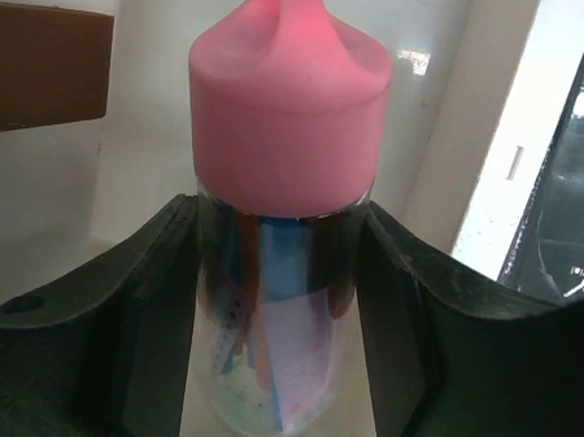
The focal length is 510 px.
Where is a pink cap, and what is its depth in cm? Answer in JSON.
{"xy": [288, 83], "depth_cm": 9.3}
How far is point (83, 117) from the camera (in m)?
0.097
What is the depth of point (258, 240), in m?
0.112
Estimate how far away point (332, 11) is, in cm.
19.5
